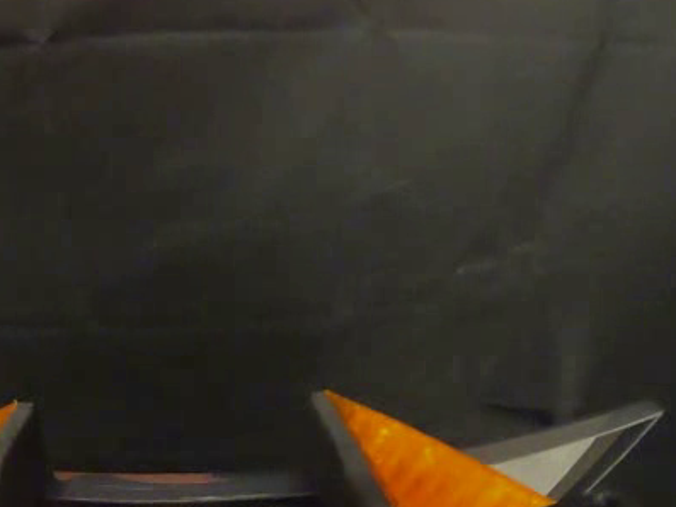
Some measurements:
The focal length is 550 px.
Operator: From the camera, how far is the spot at (276, 368)?
(1) 73.1 centimetres
(2) 124.6 centimetres
Robot: 1
Operator: From the camera, how far is the spot at (125, 291)?
(1) 38.6 centimetres
(2) 59.2 centimetres
Robot: 2
Operator: From the camera, how far is the spot at (60, 424)?
(1) 69.6 centimetres
(2) 125.0 centimetres
Robot: 1
Operator: From the camera, how far is the spot at (593, 324)?
(1) 91.9 centimetres
(2) 311.8 centimetres
(3) 169.3 centimetres
(4) 49.9 centimetres
Robot: 1
Operator: From the camera, how far is the spot at (21, 165)?
(1) 142.6 centimetres
(2) 82.2 centimetres
(3) 27.3 centimetres
(4) 47.4 centimetres
Robot: 4
Operator: From the camera, how far is the spot at (392, 269)?
(1) 17.0 centimetres
(2) 69.0 centimetres
(3) 34.3 centimetres
(4) 138.8 centimetres
Robot: 2
Operator: Please verify whether the lens is less than 30 centimetres from the spot at (460, 94).
(1) No
(2) Yes
Robot: 1
